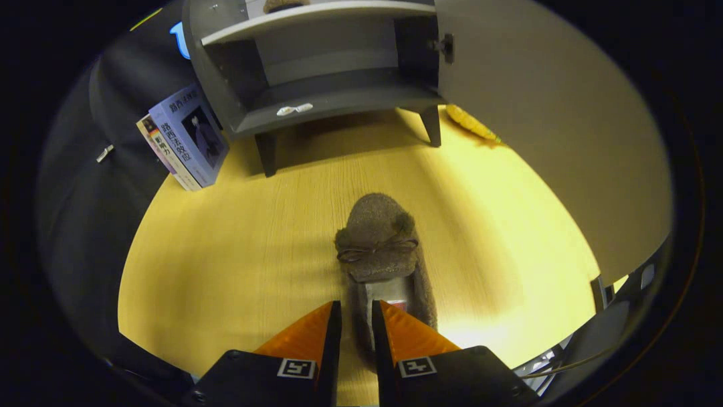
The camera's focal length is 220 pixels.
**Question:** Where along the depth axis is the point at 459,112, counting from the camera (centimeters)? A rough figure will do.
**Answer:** 41

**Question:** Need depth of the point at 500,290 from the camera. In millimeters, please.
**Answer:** 218

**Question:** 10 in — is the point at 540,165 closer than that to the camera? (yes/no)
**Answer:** Yes

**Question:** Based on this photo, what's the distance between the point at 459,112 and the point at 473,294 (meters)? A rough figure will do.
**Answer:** 0.41

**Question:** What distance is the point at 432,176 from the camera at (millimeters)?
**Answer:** 347

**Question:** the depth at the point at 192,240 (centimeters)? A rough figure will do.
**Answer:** 29

